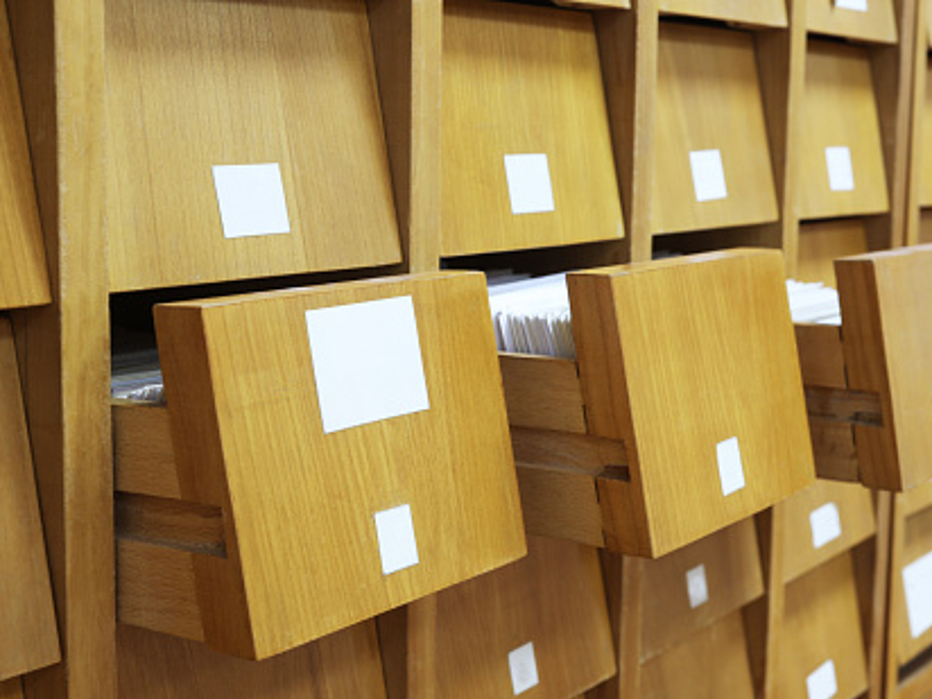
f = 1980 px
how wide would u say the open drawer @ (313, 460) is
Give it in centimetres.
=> Around 15.2 cm, I'd say.
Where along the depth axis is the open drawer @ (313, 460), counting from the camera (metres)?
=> 0.848 m or so.
